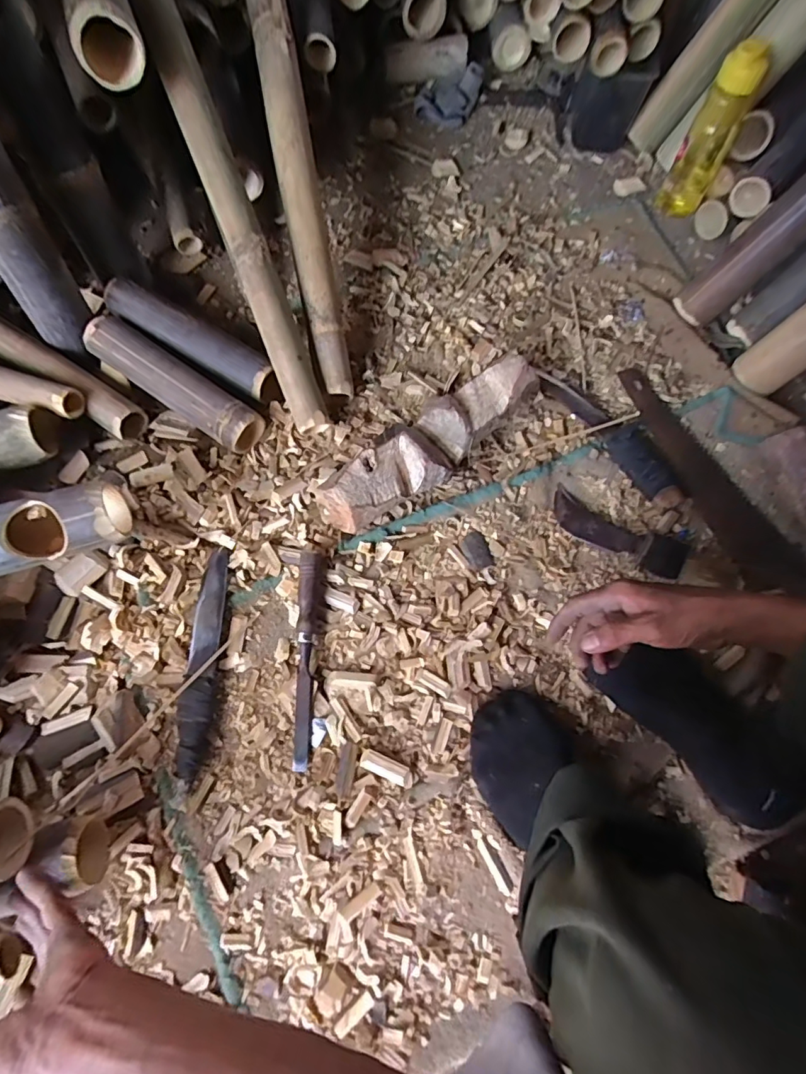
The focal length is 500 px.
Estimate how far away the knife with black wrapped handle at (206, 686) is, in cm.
57.6
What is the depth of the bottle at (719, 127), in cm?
75.7
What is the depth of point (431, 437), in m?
0.630
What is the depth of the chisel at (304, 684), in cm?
57.5
